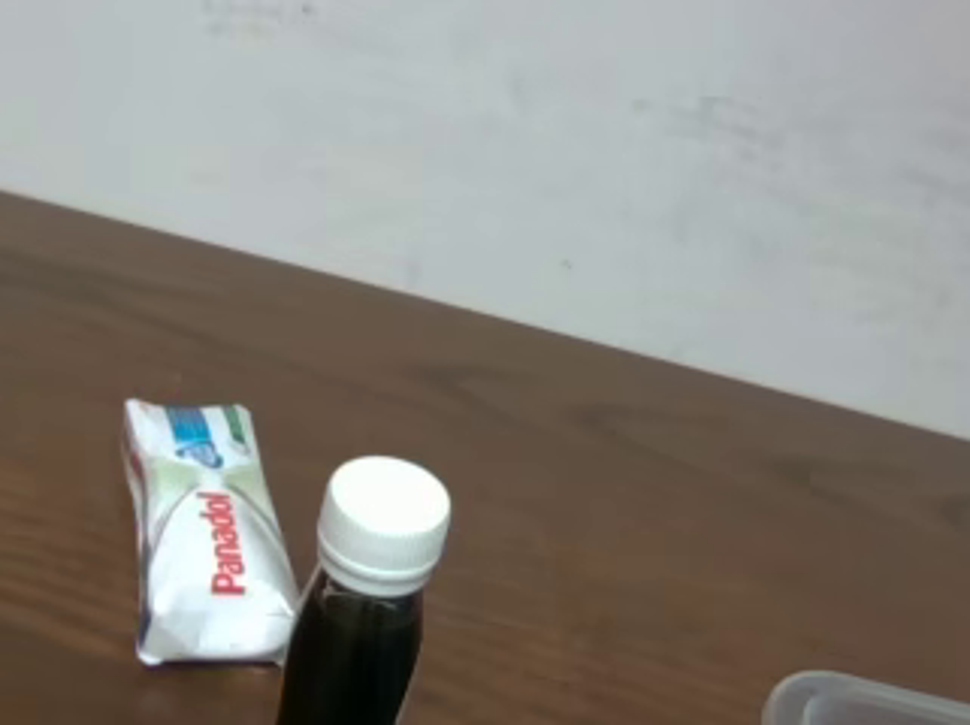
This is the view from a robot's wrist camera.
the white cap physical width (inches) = 1
